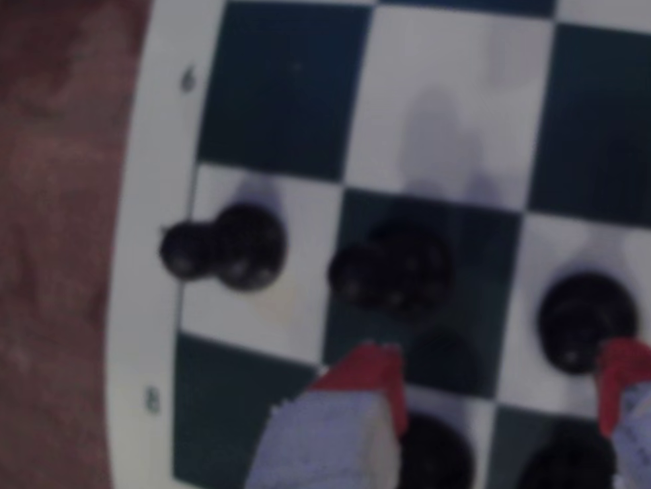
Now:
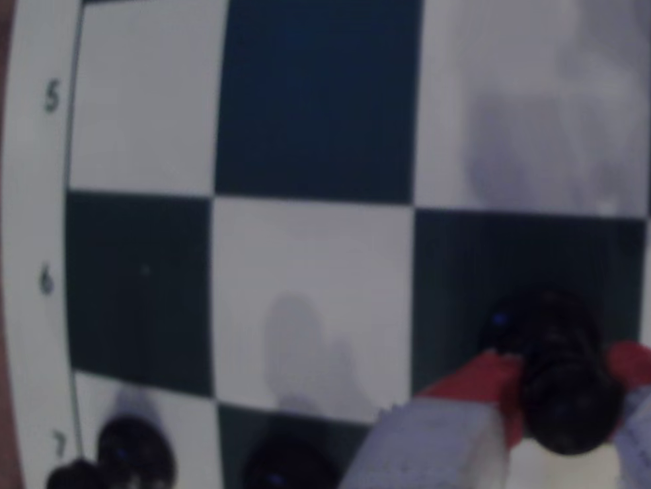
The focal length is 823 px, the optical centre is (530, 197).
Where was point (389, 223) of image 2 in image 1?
[531, 33]
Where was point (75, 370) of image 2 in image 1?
[199, 161]
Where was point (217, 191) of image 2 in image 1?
[381, 0]
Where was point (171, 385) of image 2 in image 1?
[299, 172]
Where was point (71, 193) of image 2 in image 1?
[231, 2]
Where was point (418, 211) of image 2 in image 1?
[558, 25]
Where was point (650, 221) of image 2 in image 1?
out of view
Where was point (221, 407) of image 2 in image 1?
[347, 192]
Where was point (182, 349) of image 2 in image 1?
[317, 140]
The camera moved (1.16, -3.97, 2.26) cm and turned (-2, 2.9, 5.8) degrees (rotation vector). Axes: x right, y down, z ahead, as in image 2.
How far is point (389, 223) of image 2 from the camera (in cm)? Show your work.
Same point in image 1: (531, 33)
Lens distortion: small
With the camera's turn undone = (531, 33) rotated by (2, -2.9, -5.8) degrees = (471, 6)
Shift in y = 6 - 223 = -217 px
Pixels from centre = 6 - 197 = -191 px
Depth = (focal length * move down - pixels from centre * move ahead) / shift = (823 * (-3.97) - (-191) * 2.26) / (-217) = (-3267.31 - (-431.66)) / (-217) = -2835.65 / (-217) = 13.1 cm
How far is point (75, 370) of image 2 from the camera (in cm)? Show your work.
Same point in image 1: (199, 161)
Lens distortion: too large to triangulate
Depth by eye: about 13.4 cm
